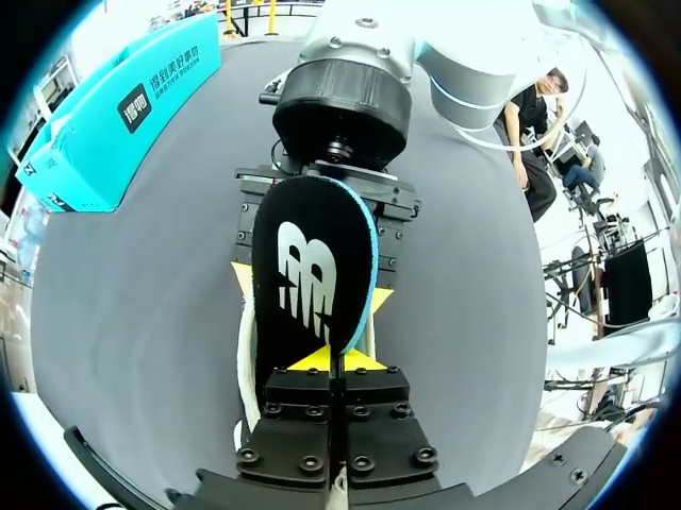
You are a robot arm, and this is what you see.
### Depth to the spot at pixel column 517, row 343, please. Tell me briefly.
Around 227 millimeters.

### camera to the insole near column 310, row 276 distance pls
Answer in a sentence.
It's roughly 104 millimeters from the lens.

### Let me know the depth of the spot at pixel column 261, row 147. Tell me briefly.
Estimated at 244 millimeters.

